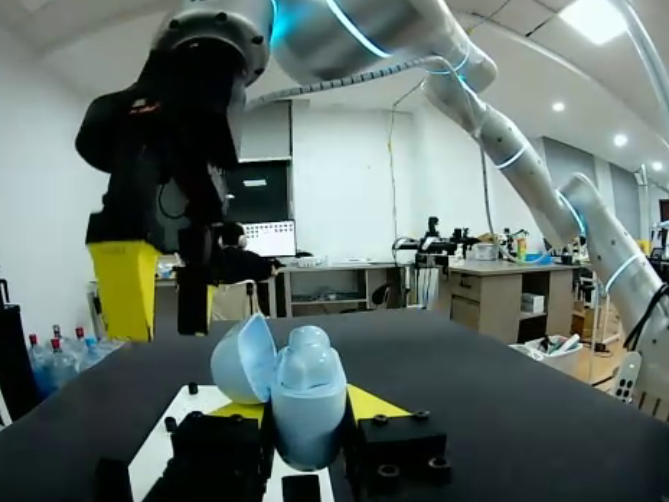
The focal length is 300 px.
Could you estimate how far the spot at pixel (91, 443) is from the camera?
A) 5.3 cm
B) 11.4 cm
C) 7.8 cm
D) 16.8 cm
D
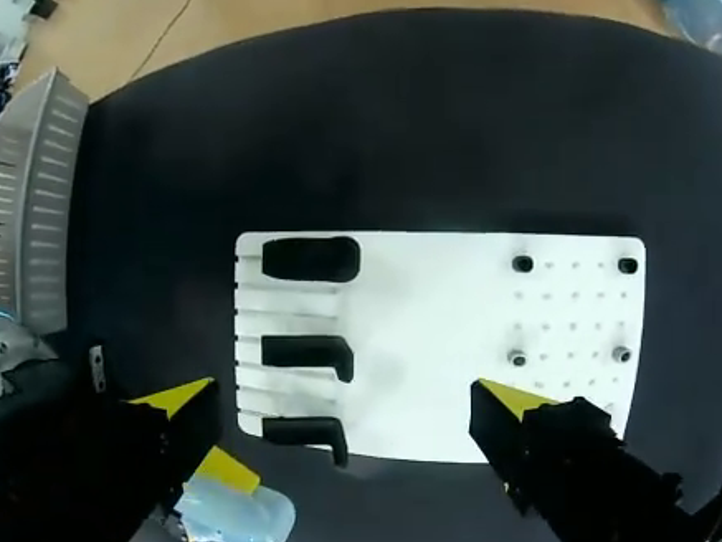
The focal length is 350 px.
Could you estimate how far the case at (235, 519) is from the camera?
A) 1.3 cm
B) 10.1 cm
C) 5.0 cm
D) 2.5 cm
B
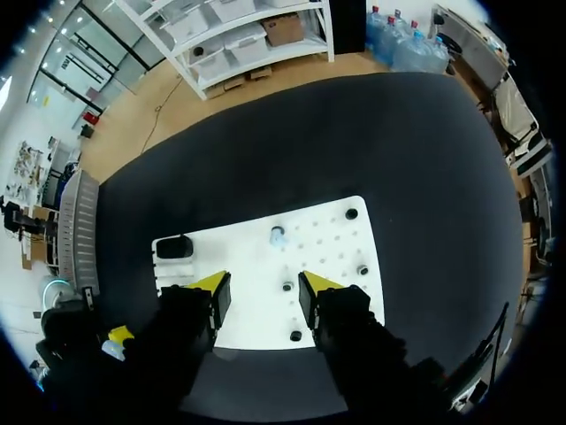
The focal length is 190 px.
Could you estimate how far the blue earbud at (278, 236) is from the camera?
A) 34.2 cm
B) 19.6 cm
B
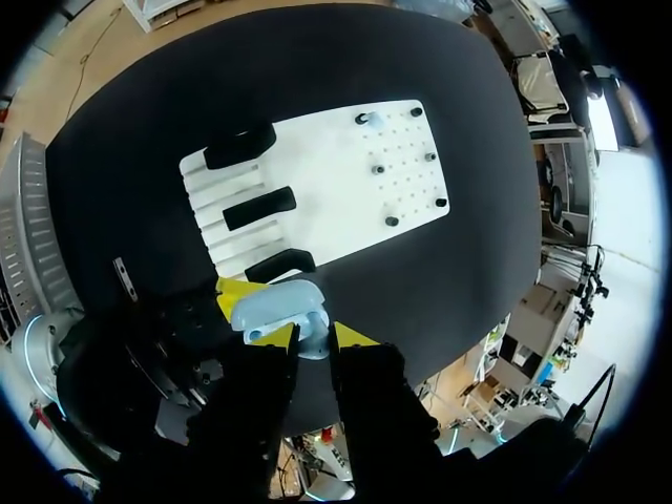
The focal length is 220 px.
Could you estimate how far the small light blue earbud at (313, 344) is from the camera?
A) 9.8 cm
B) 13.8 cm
A
